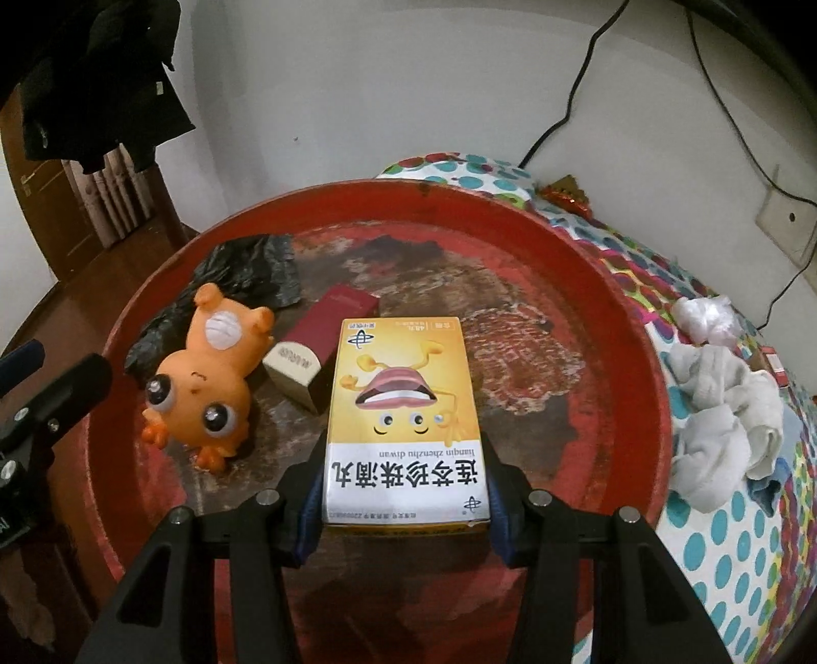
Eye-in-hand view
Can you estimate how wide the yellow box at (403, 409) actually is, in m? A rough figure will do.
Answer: roughly 0.05 meters
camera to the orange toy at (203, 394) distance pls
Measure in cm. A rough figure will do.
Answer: 11 centimeters, roughly.
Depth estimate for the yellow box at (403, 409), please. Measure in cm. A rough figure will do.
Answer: The yellow box at (403, 409) sits about 11 centimeters away.
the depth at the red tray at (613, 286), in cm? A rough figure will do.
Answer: I'd estimate 16 centimeters.
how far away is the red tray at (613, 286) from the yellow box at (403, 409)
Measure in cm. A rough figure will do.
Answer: Roughly 15 centimeters in a straight line.
